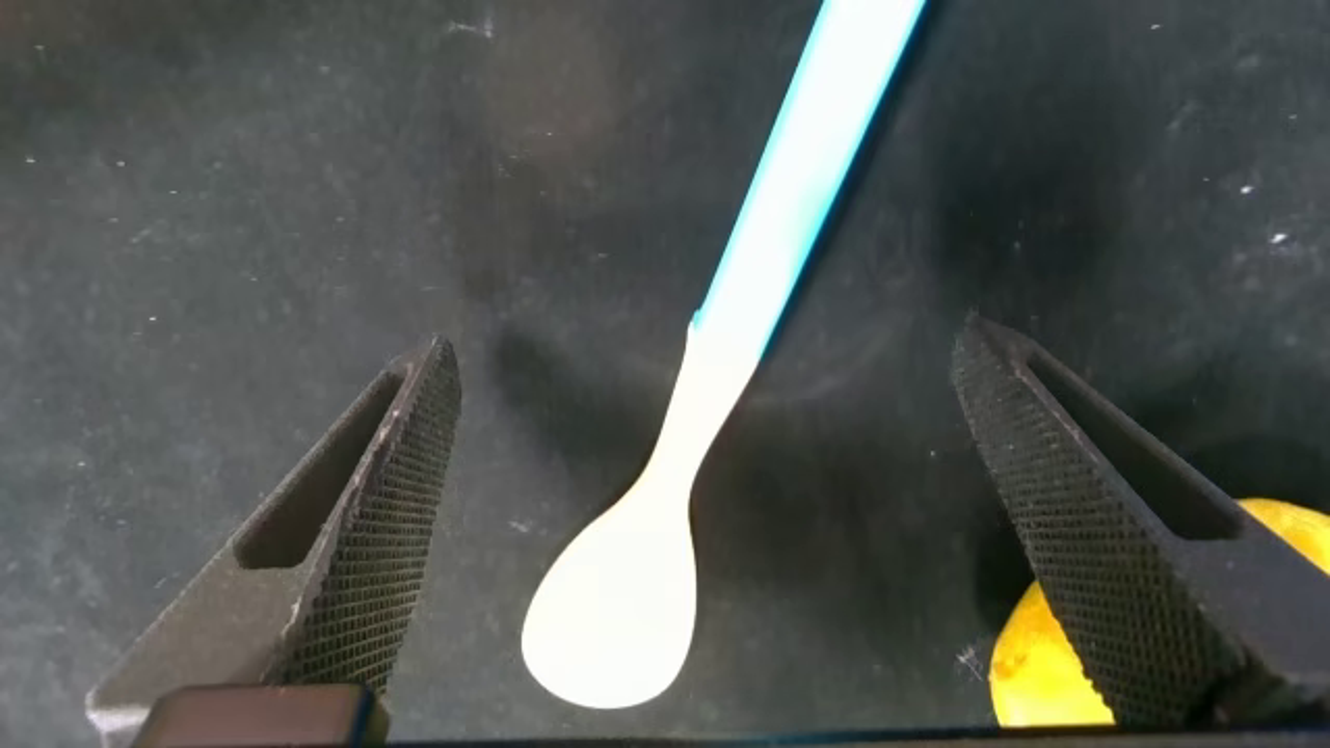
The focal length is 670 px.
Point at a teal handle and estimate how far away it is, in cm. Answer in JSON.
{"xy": [722, 318], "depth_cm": 13.3}
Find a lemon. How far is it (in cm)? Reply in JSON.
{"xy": [1042, 688], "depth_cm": 13.6}
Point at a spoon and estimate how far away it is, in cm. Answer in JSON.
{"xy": [607, 632], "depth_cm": 15.8}
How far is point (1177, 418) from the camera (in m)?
0.14
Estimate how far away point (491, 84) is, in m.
0.12
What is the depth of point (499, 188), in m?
0.13
